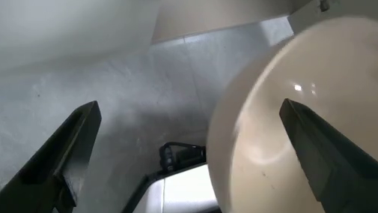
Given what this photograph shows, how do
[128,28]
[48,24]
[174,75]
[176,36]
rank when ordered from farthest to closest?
[174,75]
[176,36]
[128,28]
[48,24]

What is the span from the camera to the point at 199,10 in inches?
22.67

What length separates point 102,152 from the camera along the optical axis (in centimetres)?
62.2

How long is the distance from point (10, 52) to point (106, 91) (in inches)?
12.82

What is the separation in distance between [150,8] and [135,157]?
42.7cm

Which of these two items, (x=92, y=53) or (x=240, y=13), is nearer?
(x=92, y=53)

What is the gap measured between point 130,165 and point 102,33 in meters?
0.392

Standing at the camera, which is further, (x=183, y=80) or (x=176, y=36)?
(x=183, y=80)

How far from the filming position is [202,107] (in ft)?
2.297

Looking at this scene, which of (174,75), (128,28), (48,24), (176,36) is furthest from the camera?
(174,75)

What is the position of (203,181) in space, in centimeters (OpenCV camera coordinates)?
(2.7, 14.3, 45.8)

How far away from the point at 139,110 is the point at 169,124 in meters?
0.092

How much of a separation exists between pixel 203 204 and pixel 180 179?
71mm

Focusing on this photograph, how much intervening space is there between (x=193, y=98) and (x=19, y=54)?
1.467 ft

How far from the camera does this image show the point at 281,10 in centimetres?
63.1

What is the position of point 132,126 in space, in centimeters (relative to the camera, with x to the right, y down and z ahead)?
(-15.4, 5.3, 64.5)

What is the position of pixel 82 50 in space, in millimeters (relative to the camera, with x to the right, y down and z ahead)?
(-172, -89, 385)

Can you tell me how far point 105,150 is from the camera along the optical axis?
0.624 metres

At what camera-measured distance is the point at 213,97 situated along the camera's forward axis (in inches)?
28.00

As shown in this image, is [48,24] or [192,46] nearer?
[48,24]

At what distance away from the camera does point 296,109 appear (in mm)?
114

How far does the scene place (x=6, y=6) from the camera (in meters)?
0.214

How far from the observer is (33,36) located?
286mm
